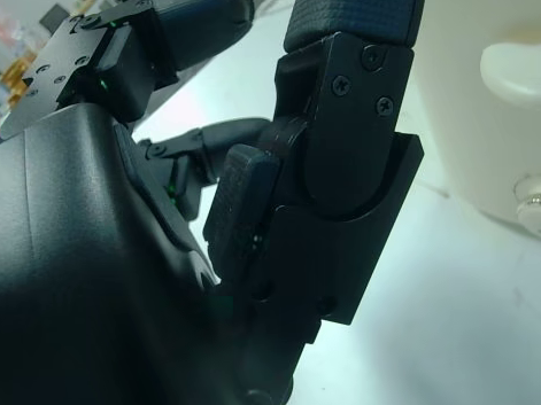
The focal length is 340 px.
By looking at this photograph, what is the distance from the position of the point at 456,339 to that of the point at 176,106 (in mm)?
408

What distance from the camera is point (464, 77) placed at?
111mm

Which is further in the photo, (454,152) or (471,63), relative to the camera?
(454,152)

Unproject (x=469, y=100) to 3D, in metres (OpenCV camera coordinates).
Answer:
(0.063, -0.033, 0.118)

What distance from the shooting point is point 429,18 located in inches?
3.98

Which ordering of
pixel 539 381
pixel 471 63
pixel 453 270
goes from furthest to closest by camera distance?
pixel 453 270 > pixel 539 381 > pixel 471 63

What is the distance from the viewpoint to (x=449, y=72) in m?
0.113

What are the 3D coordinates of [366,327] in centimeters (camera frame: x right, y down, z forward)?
(4.7, 6.2, 17.9)

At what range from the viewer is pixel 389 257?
193 mm

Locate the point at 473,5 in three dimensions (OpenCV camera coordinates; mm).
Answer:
(49, -48, 89)

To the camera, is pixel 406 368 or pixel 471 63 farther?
pixel 406 368

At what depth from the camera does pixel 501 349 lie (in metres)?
0.150

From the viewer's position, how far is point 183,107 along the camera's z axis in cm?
43.9

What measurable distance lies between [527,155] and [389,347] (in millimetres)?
99

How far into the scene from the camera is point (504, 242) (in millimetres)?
171

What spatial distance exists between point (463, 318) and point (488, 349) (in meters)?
0.014

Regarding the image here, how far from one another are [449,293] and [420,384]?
4.3 centimetres

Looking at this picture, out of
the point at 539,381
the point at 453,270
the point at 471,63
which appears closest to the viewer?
the point at 471,63

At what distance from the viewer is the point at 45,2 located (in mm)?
2379

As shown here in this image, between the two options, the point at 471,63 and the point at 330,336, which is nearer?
the point at 471,63

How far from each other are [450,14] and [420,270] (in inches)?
4.84

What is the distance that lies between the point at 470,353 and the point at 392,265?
0.165ft

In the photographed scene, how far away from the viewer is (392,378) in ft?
0.529
